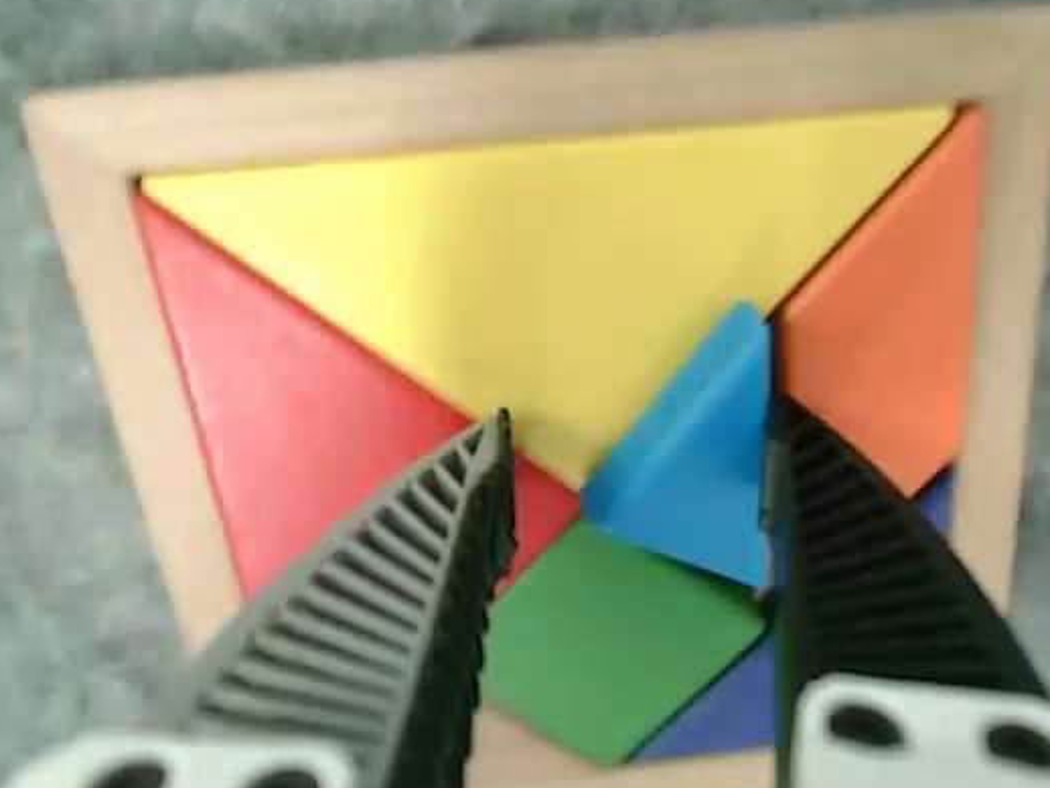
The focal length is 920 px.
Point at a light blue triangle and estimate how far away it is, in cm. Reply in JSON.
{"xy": [684, 458], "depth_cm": 11.3}
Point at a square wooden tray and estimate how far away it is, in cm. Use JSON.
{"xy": [554, 71], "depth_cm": 10.1}
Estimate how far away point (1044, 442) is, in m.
0.128
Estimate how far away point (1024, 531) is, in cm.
13.4
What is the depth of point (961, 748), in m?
0.069
